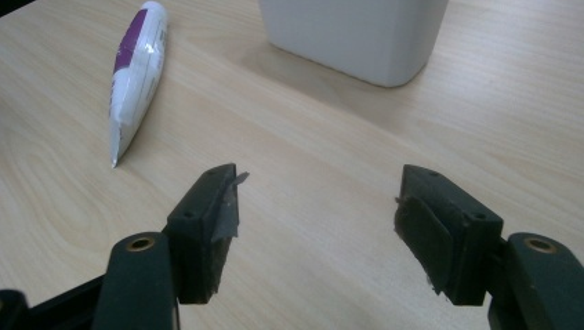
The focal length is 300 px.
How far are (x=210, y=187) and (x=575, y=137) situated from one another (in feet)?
0.747

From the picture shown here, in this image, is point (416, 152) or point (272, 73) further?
point (272, 73)

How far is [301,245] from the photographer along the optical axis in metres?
0.171

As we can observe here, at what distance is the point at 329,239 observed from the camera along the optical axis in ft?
0.560

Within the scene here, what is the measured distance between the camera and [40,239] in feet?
0.636

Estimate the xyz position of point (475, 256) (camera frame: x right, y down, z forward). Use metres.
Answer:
(0.043, 0.021, 0.070)

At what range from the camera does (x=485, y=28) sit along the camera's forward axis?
0.262 m

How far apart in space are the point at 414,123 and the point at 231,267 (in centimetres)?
15.4

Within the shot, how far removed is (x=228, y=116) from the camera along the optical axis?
0.778 ft

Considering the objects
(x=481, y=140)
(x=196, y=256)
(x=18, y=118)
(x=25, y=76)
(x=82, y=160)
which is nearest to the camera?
(x=196, y=256)

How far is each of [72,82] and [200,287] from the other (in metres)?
0.312

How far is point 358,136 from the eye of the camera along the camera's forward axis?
0.689ft

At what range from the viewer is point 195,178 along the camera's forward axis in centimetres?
20.6

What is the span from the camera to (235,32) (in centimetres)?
30.5

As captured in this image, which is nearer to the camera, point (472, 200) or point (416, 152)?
point (472, 200)

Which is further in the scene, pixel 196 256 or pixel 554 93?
pixel 554 93

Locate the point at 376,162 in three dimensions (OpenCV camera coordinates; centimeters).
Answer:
(5.5, -0.2, 19.6)

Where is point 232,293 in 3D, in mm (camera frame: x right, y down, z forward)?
(-32, 69, 160)

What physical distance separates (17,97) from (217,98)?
206 mm

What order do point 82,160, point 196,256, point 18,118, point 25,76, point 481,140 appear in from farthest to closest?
1. point 25,76
2. point 18,118
3. point 82,160
4. point 481,140
5. point 196,256

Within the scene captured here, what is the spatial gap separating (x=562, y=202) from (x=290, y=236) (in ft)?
0.501

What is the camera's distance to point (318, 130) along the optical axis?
217 millimetres

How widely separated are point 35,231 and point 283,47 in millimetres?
233
